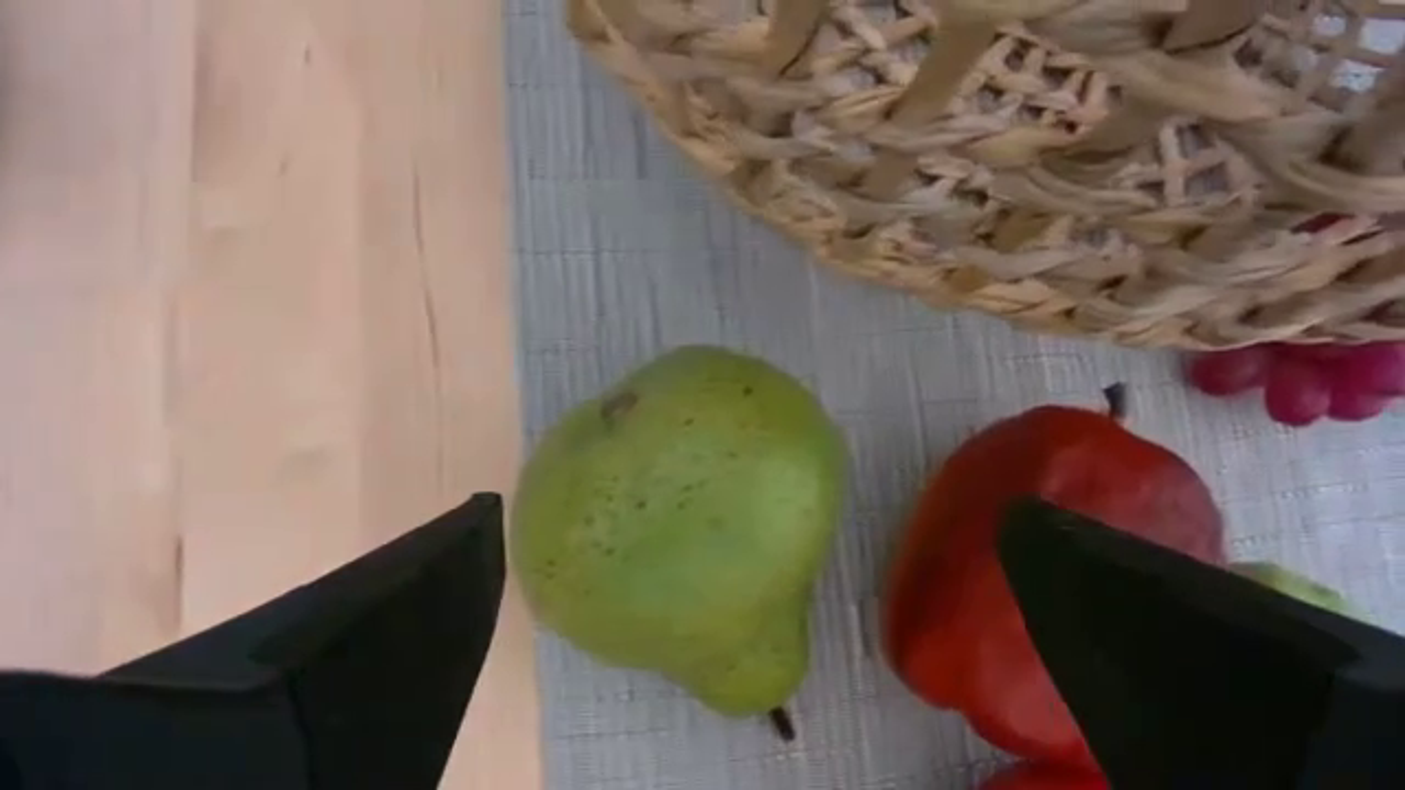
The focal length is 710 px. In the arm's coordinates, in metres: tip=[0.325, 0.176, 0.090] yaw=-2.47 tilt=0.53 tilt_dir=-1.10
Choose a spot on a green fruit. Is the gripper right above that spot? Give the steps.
Green fruit: at (681, 483)
Going straight down, the gripper lands at: (733, 518)
Offset right in the picture ≈ -0.010 m
Offset up in the picture ≈ 0.007 m
Picture right, in the arm's axes = (cos(yaw), sin(yaw)) = (cos(-2.47), sin(-2.47)) = (-0.783, -0.622)
Picture up, in the arm's axes = (-sin(yaw), cos(yaw)) = (0.622, -0.783)
Move = offset right × picture right + offset up × picture up = -0.010 × (-0.783, -0.622) + 0.007 × (0.622, -0.783) = (0.012, 0.001) m
Goal = tip + move = (0.325, 0.176) + (0.012, 0.001) = (0.337, 0.177) m
Length of the move = √(0.012² + 0.001²) = 0.012 m
Lined up (within 0.02 m)? 0.012 < 0.02, so yes
